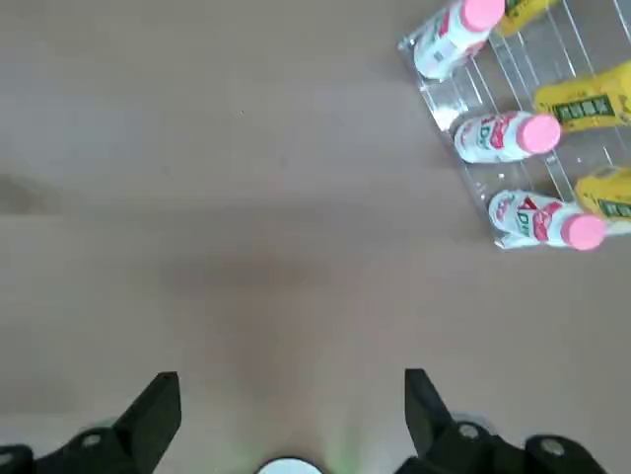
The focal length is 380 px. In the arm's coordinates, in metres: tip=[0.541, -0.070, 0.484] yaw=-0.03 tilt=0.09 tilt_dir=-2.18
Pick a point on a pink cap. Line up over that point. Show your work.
Pink cap: at (539, 132)
Going straight down, the gripper lands at: (327, 215)
Gap right in the image ≈ 0.228 m
Gap up in the image ≈ 0.114 m
Image right, in the arm's axes = (cos(yaw), sin(yaw)) = (cos(-0.03), sin(-0.03)) = (1.000, -0.030)
Image up, in the arm's axes = (-sin(yaw), cos(yaw)) = (0.030, 1.000)
Move = gap right * image right + gap up * image up = 0.228 * (1.000, -0.030) + 0.114 * (0.030, 1.000) = (0.231, 0.107) m
Goal = tip + move = (0.541, -0.070) + (0.231, 0.107) = (0.772, 0.037) m
Length of the move = sqrt(0.231^2 + 0.107^2) = 0.255 m
Lined up before moving (within 0.02 m)? 0.255 >= 0.02, so no
